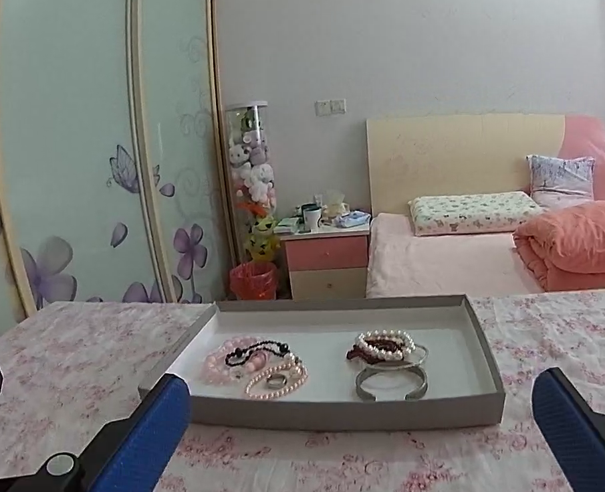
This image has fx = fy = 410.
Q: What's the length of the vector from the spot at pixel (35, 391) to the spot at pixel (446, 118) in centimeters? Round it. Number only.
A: 223
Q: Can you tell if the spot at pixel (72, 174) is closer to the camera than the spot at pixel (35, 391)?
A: No.
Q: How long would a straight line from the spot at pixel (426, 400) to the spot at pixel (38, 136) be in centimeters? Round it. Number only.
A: 130
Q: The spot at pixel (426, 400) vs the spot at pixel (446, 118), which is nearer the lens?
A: spot at pixel (426, 400)
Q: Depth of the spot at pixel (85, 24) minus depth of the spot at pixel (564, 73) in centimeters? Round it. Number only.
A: -72
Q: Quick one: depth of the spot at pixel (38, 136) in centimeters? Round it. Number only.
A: 107
